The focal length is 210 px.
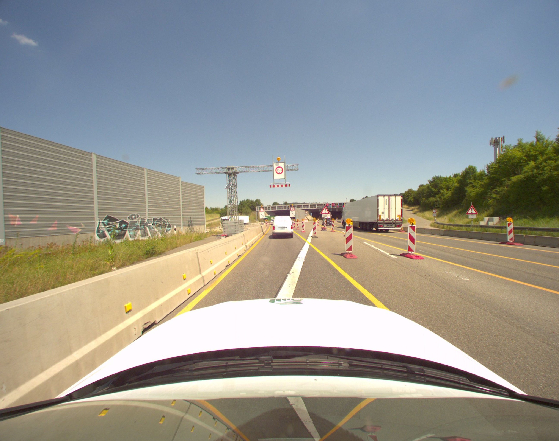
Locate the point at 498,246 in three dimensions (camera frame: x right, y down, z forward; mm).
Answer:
(11318, 1434, 10992)

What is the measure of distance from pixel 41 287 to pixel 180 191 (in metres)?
17.4

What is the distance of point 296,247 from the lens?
37.2 feet

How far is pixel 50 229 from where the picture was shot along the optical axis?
11.0m

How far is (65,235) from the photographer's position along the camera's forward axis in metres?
11.7

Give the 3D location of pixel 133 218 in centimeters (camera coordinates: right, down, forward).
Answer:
(-1148, -7, 1597)

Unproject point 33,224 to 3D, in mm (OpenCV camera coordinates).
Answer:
(-12418, 240, 10402)

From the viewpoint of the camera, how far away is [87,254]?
7.88 metres

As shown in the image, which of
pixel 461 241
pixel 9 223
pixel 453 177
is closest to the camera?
pixel 9 223

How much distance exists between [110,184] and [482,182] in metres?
55.9

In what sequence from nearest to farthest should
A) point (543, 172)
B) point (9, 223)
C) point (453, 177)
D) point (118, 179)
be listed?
1. point (9, 223)
2. point (118, 179)
3. point (543, 172)
4. point (453, 177)

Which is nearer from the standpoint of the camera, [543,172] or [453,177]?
[543,172]

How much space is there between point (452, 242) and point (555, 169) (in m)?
19.1

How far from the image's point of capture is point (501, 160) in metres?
30.7

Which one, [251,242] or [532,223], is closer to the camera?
[251,242]

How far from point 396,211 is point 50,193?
25.9 m

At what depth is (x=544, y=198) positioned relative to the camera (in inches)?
874

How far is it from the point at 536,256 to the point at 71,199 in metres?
22.6

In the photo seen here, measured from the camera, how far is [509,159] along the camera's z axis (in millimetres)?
30164

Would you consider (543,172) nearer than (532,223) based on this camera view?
No

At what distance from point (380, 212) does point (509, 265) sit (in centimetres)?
1527

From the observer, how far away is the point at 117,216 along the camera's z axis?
14749 millimetres

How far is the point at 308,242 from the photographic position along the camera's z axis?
43.6 ft
